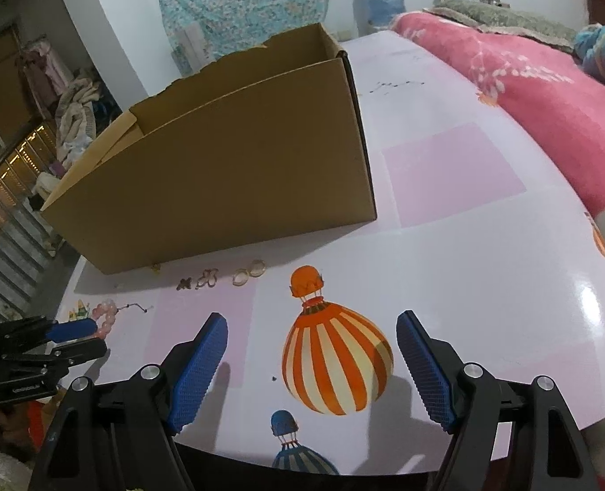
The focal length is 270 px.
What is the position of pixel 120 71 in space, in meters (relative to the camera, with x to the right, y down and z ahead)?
(-1.174, -1.099, 1.169)

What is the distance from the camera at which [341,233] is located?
0.184 metres

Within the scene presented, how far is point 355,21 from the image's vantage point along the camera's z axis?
1.422 metres

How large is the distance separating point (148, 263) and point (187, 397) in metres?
0.193

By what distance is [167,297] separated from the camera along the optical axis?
0.647 ft

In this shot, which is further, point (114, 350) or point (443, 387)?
point (114, 350)

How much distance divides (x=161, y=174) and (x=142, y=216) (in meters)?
0.049

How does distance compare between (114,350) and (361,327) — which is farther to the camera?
(114,350)

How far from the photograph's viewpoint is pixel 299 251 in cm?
18.5

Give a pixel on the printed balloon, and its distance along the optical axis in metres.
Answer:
[336, 355], 0.135 metres

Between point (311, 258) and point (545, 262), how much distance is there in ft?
0.496

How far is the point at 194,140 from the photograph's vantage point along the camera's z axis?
5.26 inches

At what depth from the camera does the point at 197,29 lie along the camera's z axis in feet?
4.410

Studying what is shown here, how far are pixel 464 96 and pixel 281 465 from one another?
35.9 centimetres

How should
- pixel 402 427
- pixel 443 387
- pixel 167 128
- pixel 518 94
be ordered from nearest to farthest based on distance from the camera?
pixel 443 387 → pixel 402 427 → pixel 167 128 → pixel 518 94

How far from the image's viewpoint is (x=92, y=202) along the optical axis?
0.538ft

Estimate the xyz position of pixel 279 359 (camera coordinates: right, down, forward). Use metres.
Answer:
(-0.013, 0.064, 0.143)

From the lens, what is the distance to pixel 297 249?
0.612 ft
